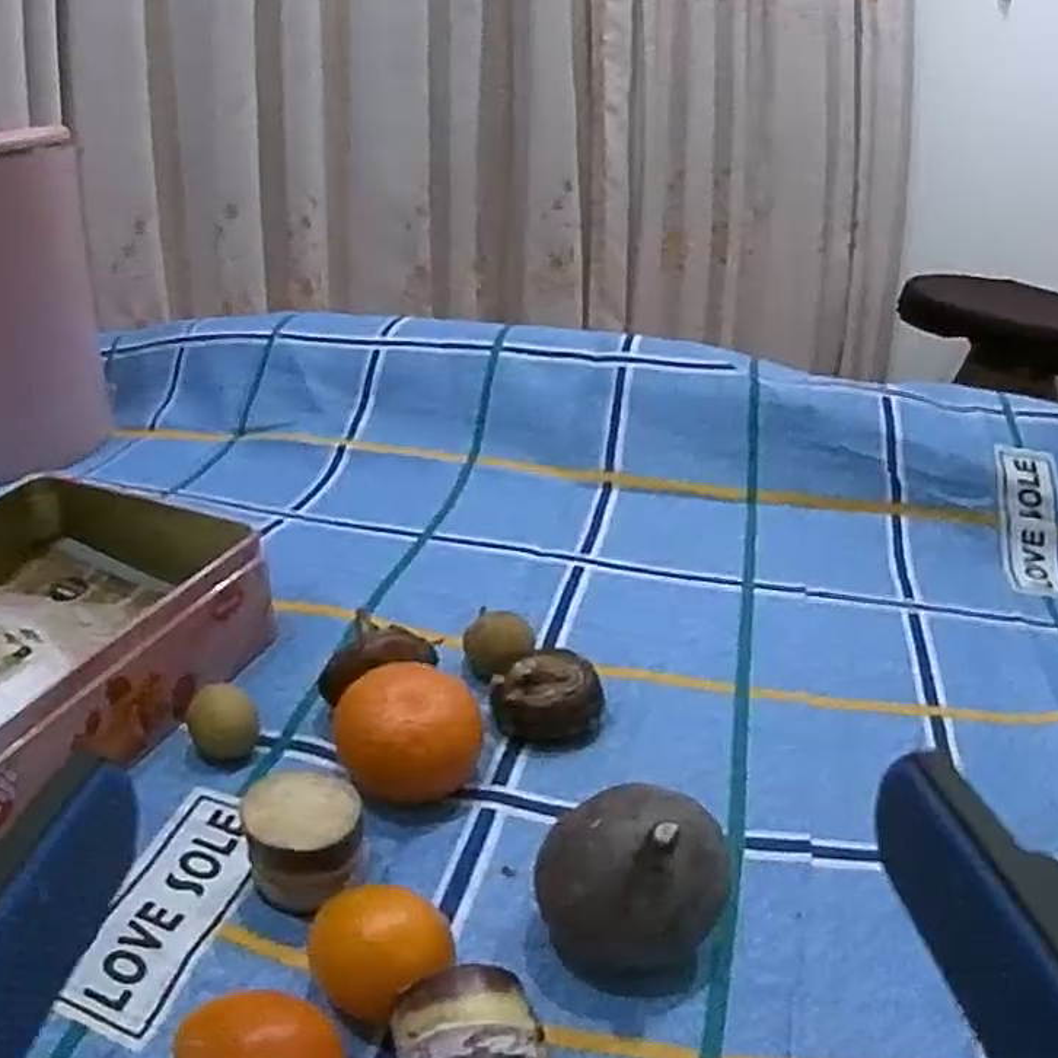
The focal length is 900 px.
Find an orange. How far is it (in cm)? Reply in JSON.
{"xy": [410, 729], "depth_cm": 26.4}
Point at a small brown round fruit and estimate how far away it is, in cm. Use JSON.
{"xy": [499, 637], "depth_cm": 32.9}
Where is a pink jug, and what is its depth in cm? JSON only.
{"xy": [5, 367], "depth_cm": 48.6}
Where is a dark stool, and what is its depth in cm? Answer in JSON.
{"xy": [1033, 334], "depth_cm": 177.6}
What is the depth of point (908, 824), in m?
0.09
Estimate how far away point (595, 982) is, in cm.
20.9
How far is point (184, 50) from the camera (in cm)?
106.2
